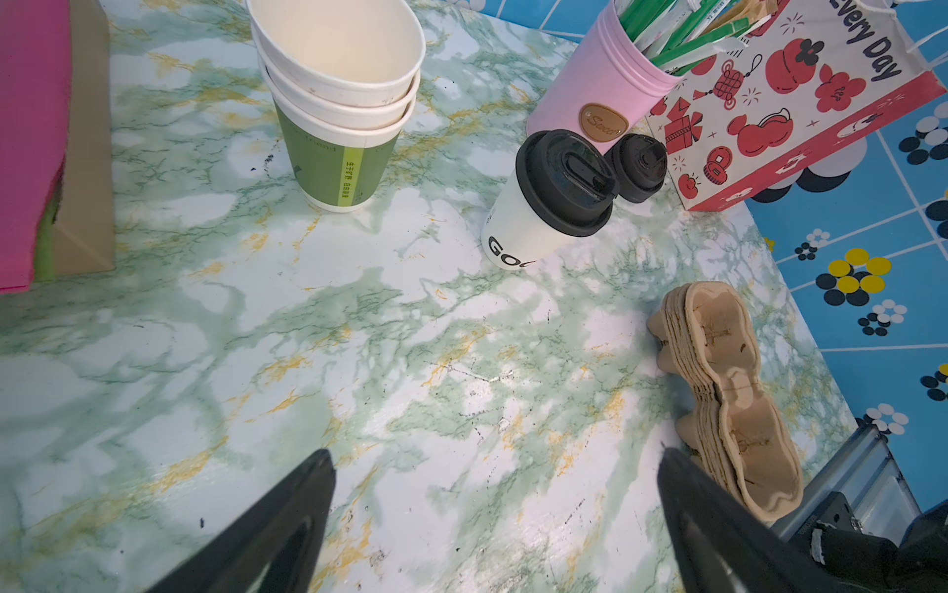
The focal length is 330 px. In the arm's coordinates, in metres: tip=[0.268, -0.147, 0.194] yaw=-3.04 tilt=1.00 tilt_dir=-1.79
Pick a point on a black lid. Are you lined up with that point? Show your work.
Black lid: at (564, 174)
Spot straight below the gripper: (378, 457)
Error right in the picture: about 0.088 m
Error up in the picture: about 0.178 m
Picture right, in the arm's axes = (cos(yaw), sin(yaw)) = (cos(-3.04), sin(-3.04)) = (-0.995, -0.101)
Picture up, in the arm's axes = (-sin(yaw), cos(yaw)) = (0.101, -0.995)
Move = error right * picture right + error up * picture up = 0.088 * (-0.995, -0.101) + 0.178 * (0.101, -0.995) = (-0.070, -0.186) m
Goal = tip + move = (0.268, -0.147) + (-0.070, -0.186) = (0.198, -0.333) m
Distance to move = sqrt((-0.070)^2 + (-0.186)^2) = 0.199 m
Lined up (within 0.02 m)? 0.199 >= 0.02, so no
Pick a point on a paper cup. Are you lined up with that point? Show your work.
Paper cup: at (347, 48)
Spot straight below the gripper: (378, 457)
Error right in the picture: about -0.073 m
Error up in the picture: about 0.236 m
Picture right, in the arm's axes = (cos(yaw), sin(yaw)) = (cos(-3.04), sin(-3.04)) = (-0.995, -0.101)
Picture up, in the arm's axes = (-sin(yaw), cos(yaw)) = (0.101, -0.995)
Move = error right * picture right + error up * picture up = -0.073 * (-0.995, -0.101) + 0.236 * (0.101, -0.995) = (0.096, -0.227) m
Goal = tip + move = (0.268, -0.147) + (0.096, -0.227) = (0.364, -0.374) m
Distance to move = sqrt(0.096^2 + (-0.227)^2) = 0.246 m
Lined up (within 0.02 m)? 0.246 >= 0.02, so no
